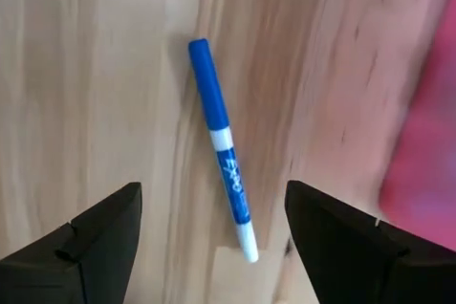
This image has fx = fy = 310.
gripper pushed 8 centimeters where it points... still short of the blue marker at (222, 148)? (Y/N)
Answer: N.
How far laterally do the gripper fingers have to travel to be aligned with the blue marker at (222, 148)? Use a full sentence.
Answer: Taken left-right from the claw, the blue marker at (222, 148) is located 0.8 centimeters right.
